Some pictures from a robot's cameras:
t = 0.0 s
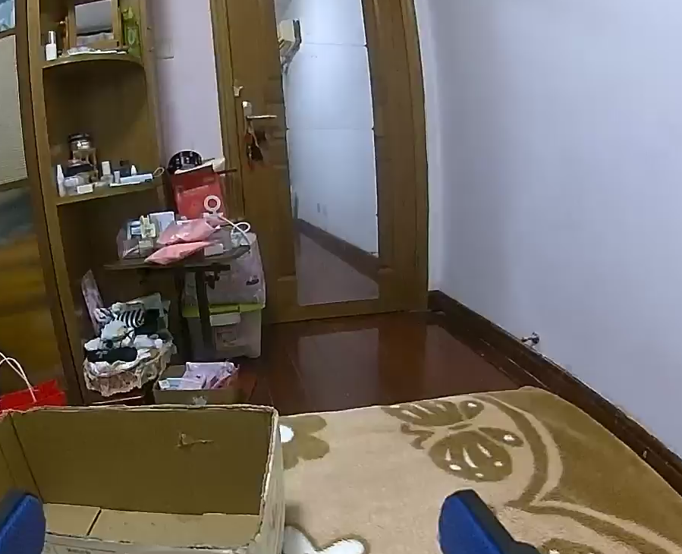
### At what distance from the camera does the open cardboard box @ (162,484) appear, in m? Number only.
0.338

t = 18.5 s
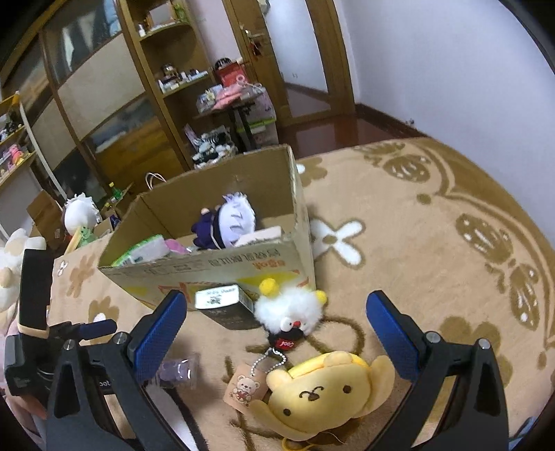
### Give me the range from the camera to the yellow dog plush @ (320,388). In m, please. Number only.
0.118

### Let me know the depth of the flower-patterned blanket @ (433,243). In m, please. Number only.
0.203

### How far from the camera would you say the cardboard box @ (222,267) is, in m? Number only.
0.166

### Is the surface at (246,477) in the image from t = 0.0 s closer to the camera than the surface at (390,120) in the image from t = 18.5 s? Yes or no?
Yes.

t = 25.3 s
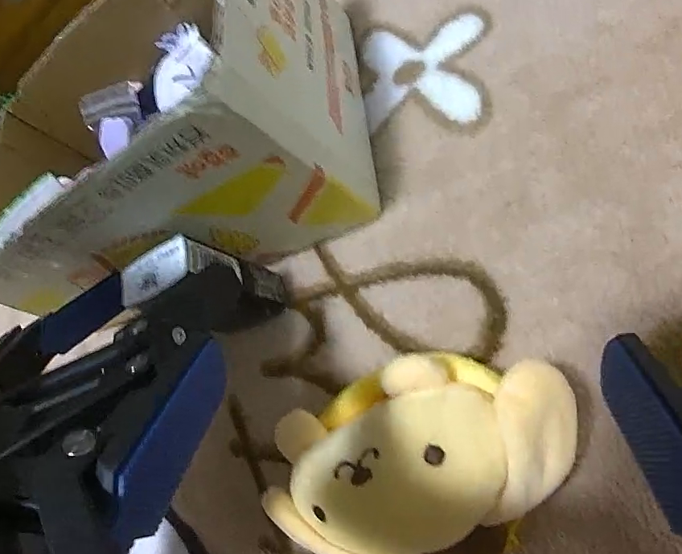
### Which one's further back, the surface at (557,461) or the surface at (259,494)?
surface at (259,494)

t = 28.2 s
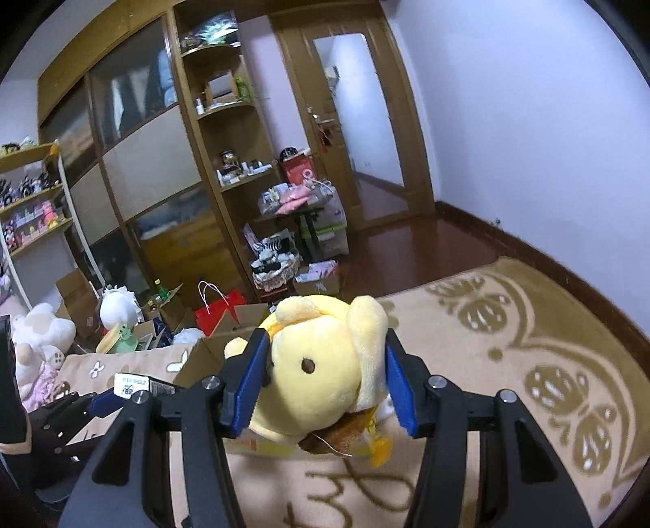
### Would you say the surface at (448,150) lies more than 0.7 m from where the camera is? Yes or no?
Yes.

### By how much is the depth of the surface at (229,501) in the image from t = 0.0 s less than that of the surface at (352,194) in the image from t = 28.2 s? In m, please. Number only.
1.527

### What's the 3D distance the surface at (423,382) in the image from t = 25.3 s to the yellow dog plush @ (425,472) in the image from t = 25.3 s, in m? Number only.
0.028

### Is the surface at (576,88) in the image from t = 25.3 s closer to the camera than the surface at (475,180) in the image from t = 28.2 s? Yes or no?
Yes.

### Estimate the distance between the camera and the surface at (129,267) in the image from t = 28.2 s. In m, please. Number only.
1.404

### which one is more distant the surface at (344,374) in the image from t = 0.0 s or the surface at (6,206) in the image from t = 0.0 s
surface at (344,374) in the image from t = 0.0 s

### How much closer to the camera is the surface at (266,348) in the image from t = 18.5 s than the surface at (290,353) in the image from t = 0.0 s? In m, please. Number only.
1.615

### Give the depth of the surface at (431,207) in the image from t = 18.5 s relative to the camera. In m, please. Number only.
0.237

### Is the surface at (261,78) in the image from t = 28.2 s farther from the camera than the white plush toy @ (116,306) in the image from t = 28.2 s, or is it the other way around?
surface at (261,78) in the image from t = 28.2 s

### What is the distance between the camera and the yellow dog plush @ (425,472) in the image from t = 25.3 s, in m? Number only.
0.133

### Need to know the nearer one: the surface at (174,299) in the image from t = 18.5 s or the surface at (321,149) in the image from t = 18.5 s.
surface at (174,299) in the image from t = 18.5 s

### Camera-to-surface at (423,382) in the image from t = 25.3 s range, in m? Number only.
0.147

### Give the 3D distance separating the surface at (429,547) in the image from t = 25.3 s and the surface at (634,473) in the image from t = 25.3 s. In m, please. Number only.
0.070

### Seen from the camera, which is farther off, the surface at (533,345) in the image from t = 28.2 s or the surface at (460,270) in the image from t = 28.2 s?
surface at (460,270) in the image from t = 28.2 s

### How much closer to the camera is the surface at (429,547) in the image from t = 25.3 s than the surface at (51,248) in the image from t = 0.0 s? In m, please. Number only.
1.038

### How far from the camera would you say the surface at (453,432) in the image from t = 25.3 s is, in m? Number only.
0.133

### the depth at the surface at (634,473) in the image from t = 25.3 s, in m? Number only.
0.133

